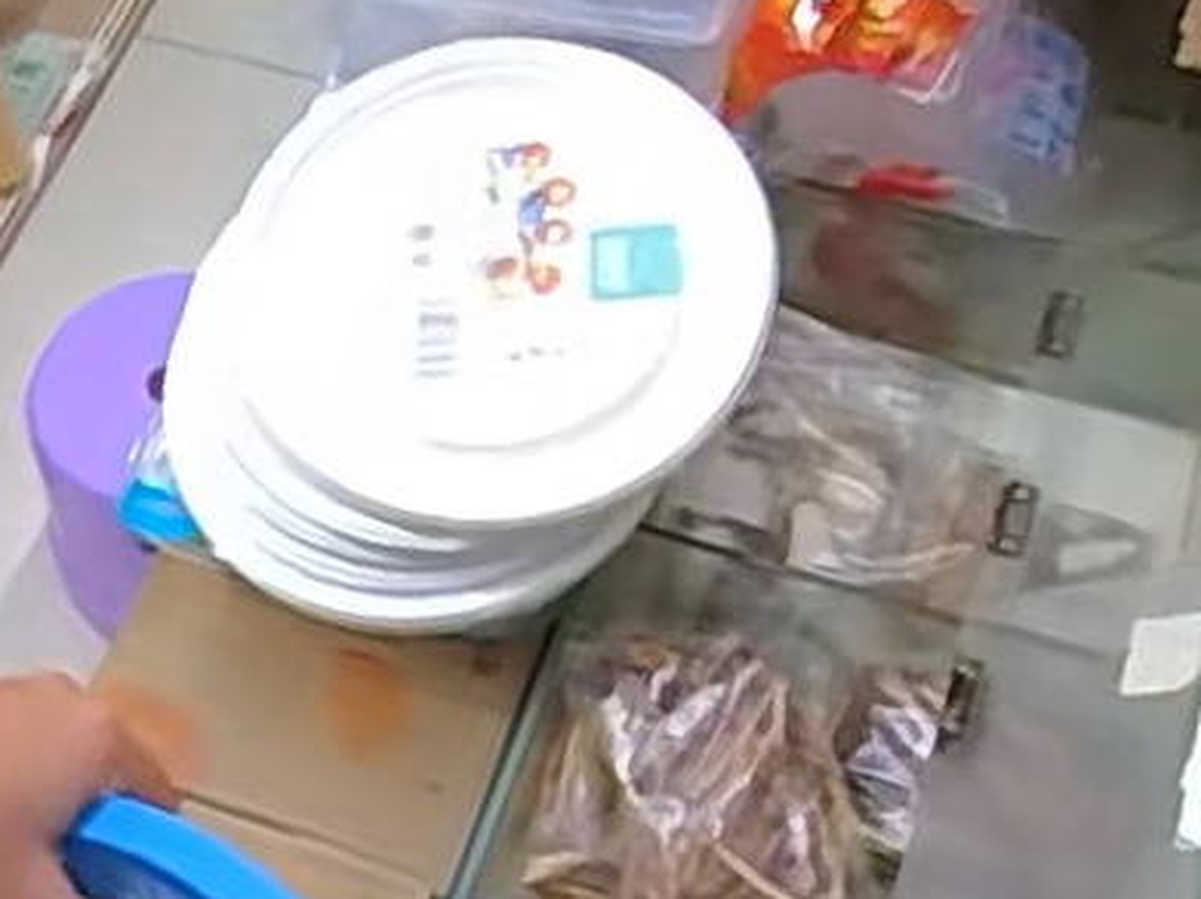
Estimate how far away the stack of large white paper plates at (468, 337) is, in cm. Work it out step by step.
Edge pixels: (174, 337), (769, 337)
Real size: about 25.0 cm
Size in the image = 769 - 174 = 595 px
Focal length: about 1910 px
Depth = focal length * real size / size in the image = 1910 * 25.0 / 595 = 80.3 cm
